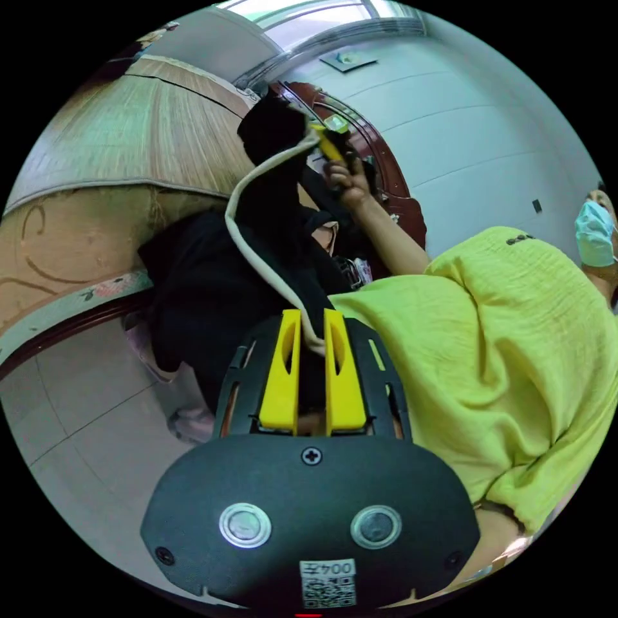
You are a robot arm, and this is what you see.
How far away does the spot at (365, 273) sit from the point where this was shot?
around 119.5 cm
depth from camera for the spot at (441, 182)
around 109.4 cm
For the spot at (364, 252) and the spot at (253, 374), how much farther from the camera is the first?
around 124.6 cm
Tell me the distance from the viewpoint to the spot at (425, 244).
around 130.8 cm
